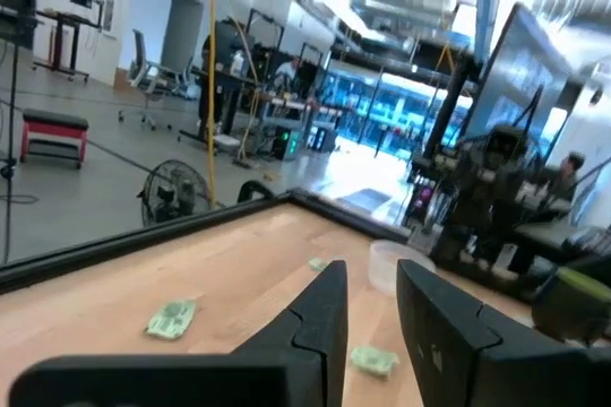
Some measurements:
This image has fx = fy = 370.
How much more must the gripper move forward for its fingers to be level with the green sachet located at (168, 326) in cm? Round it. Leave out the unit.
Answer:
19
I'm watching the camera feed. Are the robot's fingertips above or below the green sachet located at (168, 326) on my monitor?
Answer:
above
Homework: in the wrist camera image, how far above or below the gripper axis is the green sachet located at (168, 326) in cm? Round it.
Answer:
17 down
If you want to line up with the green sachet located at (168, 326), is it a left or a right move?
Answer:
left
